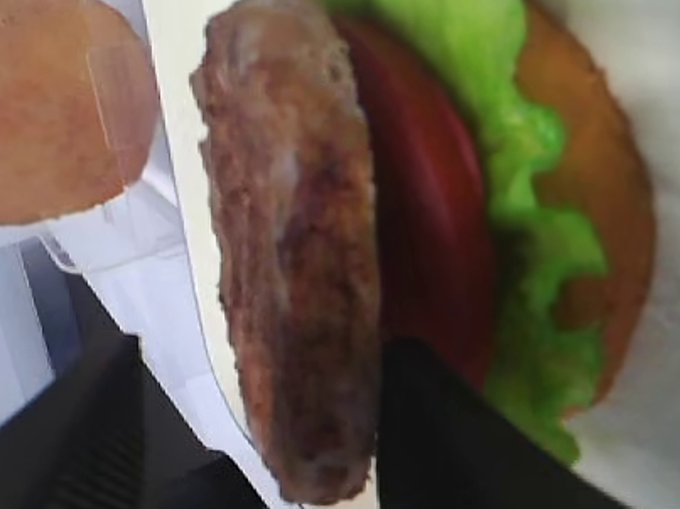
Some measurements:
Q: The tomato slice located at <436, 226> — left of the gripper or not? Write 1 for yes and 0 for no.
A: 0
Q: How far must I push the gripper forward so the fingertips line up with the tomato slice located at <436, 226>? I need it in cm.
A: The tomato slice located at <436, 226>: 0.9 cm.
